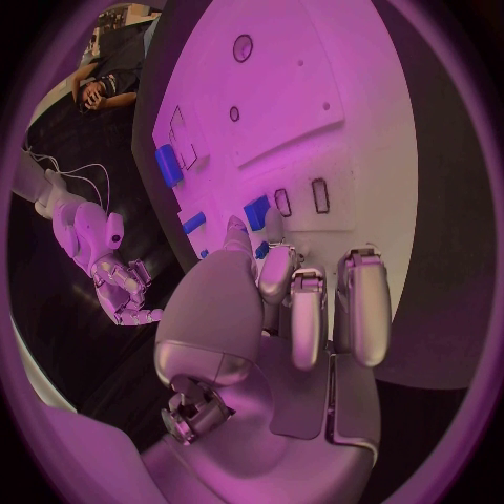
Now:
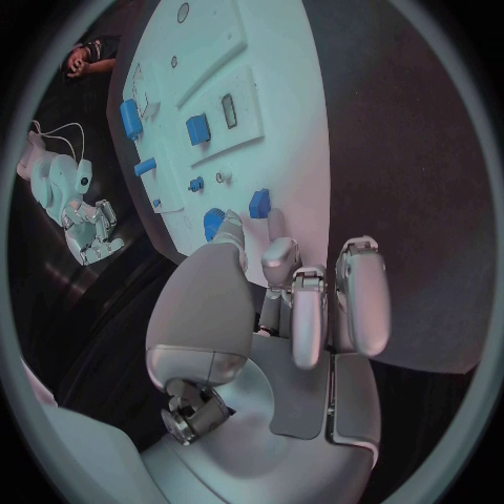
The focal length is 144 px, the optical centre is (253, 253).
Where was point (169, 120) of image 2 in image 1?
[225, 177]
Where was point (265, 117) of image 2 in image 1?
[357, 208]
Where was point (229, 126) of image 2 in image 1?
[318, 210]
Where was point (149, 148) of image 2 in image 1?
[194, 200]
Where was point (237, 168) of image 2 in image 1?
[317, 248]
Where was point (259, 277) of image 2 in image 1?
hidden
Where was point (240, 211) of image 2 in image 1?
hidden
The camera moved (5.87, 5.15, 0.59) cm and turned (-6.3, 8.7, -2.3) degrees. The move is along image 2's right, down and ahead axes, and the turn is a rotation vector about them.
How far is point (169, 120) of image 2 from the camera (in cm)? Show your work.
Match in image 1: (225, 177)
Lens distortion: too large to triangulate
Depth by eye: about 14.2 cm
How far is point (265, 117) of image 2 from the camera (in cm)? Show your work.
Match in image 1: (357, 208)
Lens distortion: too large to triangulate
Depth by eye: about 9.5 cm
